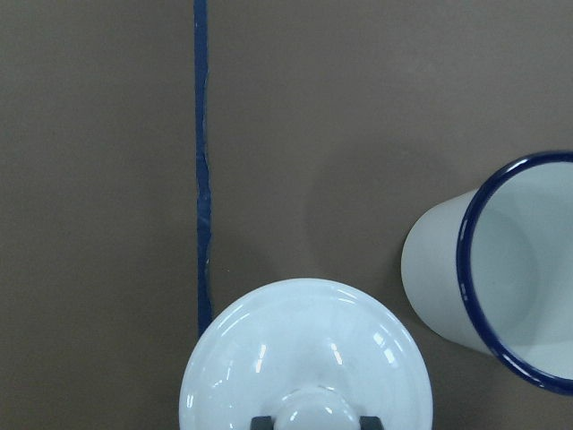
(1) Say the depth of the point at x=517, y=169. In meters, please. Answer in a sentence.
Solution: The distance between the lens and the point at x=517, y=169 is 0.186 metres.
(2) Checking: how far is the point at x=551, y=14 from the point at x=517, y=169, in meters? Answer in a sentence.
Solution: The actual distance between the point at x=551, y=14 and the point at x=517, y=169 is close to 0.211 metres.
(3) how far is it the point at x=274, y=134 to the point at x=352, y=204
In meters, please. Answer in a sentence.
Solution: distance from the point at x=274, y=134 to the point at x=352, y=204 is roughly 0.072 metres
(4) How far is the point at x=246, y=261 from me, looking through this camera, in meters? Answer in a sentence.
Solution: From where the picture was taken, the point at x=246, y=261 is about 0.275 metres away.
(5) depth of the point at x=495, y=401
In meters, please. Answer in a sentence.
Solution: Judging by eye, the point at x=495, y=401 is 0.273 metres from the camera.
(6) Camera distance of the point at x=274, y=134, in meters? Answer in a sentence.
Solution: The range from the camera to the point at x=274, y=134 is 0.288 metres.
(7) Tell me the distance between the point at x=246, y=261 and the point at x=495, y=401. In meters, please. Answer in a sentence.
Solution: The vector from the point at x=246, y=261 to the point at x=495, y=401 has a length of 0.188 metres.
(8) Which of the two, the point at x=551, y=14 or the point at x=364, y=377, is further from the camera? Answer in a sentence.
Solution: As for the point at x=551, y=14 and the point at x=364, y=377, the farther away is the point at x=551, y=14.
